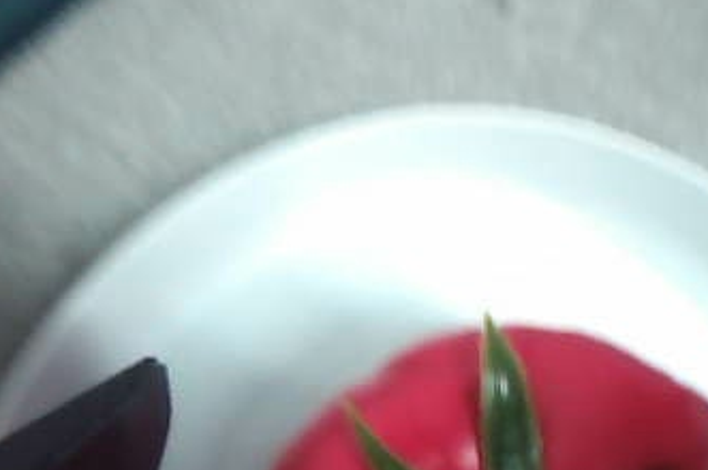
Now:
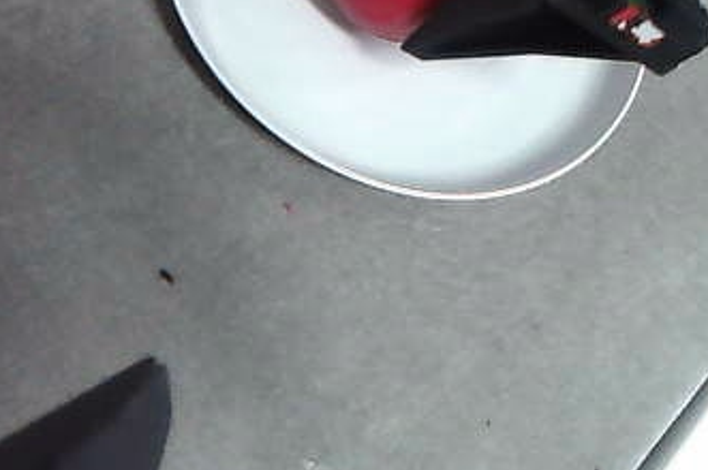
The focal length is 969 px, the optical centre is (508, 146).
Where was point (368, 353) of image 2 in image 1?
out of view
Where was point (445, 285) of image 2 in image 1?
out of view
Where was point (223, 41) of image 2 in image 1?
out of view
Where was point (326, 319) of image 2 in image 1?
out of view
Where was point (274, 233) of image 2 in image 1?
out of view
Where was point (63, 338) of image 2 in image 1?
out of view
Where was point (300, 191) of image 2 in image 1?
out of view
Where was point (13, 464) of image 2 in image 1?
on the gripper
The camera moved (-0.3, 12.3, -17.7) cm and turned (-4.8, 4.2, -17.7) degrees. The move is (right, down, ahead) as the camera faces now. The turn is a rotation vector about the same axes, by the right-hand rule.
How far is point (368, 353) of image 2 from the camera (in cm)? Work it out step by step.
Same point in image 1: out of view, so can't triangulate
Depth by eye ≈ 31.3 cm
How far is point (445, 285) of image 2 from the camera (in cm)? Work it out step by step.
Same point in image 1: out of view, so can't triangulate
Depth by eye ≈ 33.2 cm
